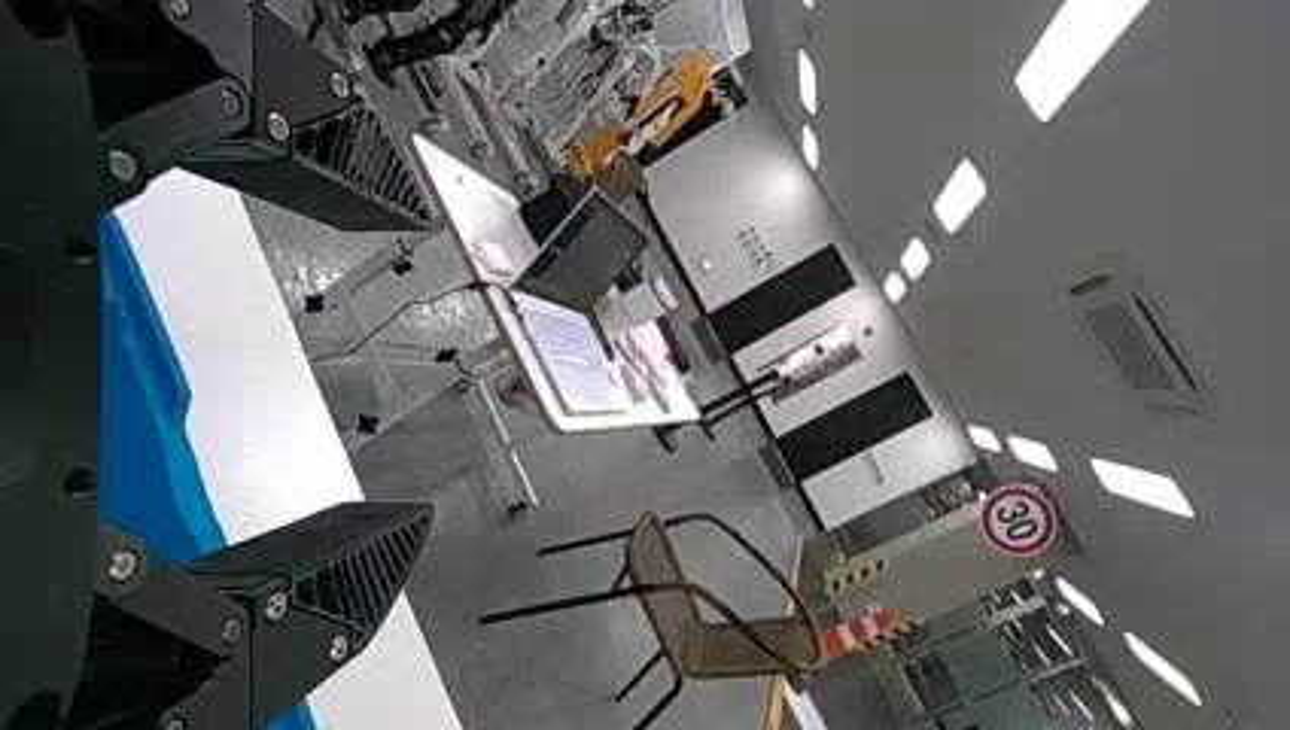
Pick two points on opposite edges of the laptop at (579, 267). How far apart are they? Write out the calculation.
True span ~ 36.6 cm
Edge pixels: (562, 405), (590, 190)
Span in pixels = sqrt((590 - 562)**2 + (405 - 190)**2) = 217 px
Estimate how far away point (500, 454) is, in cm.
237.0
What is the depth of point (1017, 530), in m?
4.240
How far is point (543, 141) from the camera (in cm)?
564.3
